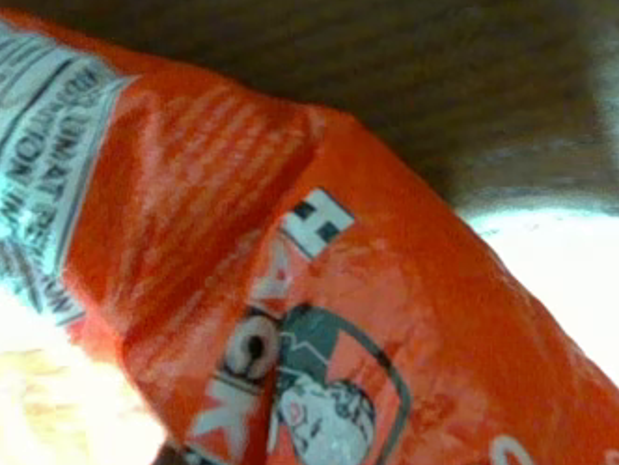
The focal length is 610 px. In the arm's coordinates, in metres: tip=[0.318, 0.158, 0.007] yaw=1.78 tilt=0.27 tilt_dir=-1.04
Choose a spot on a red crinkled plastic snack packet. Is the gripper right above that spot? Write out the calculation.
Red crinkled plastic snack packet: at (179, 225)
Spot straight below the gripper: (318, 322)
Offset right in the picture ≈ -0.010 m
Offset up in the picture ≈ 0.040 m
Picture right, in the arm's axes = (cos(yaw), sin(yaw)) = (cos(1.78), sin(1.78)) = (-0.208, 0.978)
Picture up, in the arm's axes = (-sin(yaw), cos(yaw)) = (-0.978, -0.208)
Move = offset right · picture right + offset up · picture up = -0.010 · (-0.208, 0.978) + 0.040 · (-0.978, -0.208) = (-0.037, -0.018) m
Goal = tip + move = (0.318, 0.158) + (-0.037, -0.018) = (0.281, 0.140) m
Length of the move = √((-0.037)² + (-0.018)²) = 0.041 m
Lined up (within 0.02 m)? 0.041 ≥ 0.02, so no
